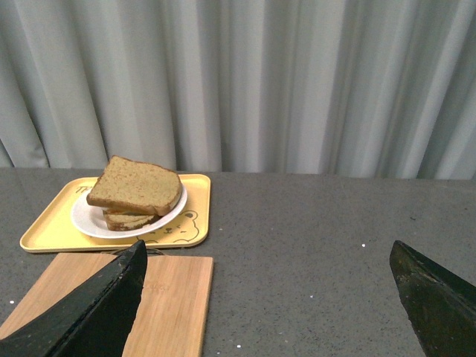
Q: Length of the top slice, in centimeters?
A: 14.2
